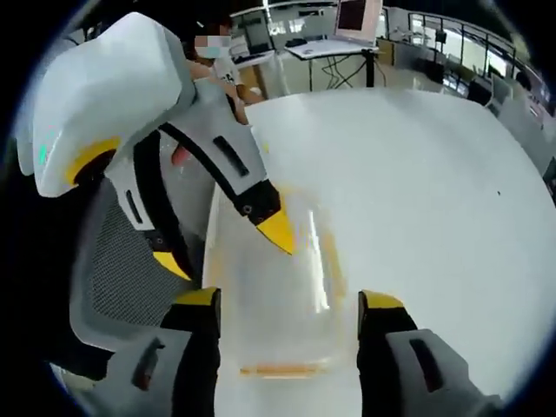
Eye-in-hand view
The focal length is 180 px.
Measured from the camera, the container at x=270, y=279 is 0.22 metres away.
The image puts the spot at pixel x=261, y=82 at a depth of 1.80 metres.
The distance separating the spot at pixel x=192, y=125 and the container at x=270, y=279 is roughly 0.19 metres.
